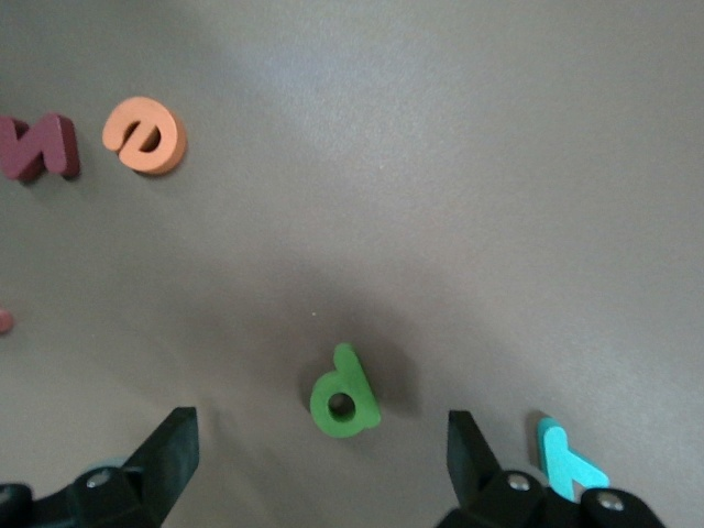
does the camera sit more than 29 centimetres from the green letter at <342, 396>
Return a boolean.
False
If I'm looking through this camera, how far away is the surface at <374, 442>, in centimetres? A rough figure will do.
17 centimetres.
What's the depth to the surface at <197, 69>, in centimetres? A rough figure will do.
16 centimetres.
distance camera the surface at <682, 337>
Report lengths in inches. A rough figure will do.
6 inches.
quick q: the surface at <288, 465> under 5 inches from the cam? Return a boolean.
False
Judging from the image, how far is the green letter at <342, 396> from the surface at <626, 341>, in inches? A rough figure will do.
4 inches.
